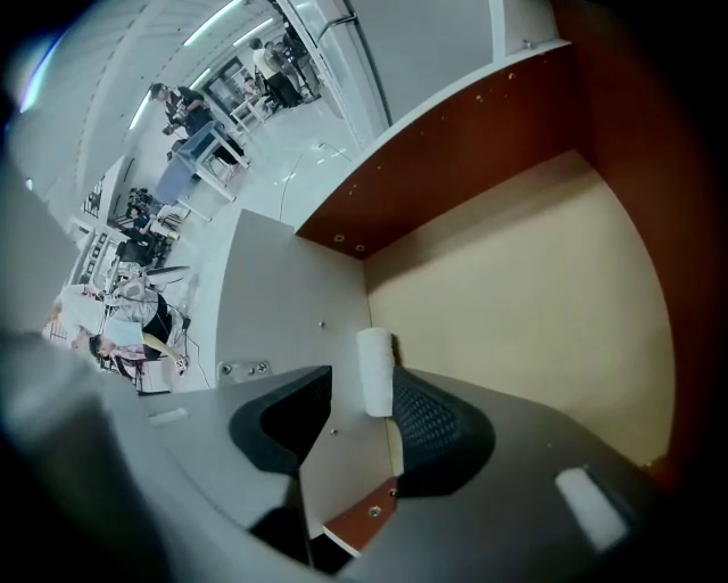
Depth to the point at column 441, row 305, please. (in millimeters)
roughly 154 mm
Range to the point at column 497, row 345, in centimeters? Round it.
roughly 12 cm
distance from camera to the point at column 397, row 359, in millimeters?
roughly 169 mm
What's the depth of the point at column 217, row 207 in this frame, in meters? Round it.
roughly 1.69 m
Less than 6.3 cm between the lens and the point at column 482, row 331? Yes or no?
no
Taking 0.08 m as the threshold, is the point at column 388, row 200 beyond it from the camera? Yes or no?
yes
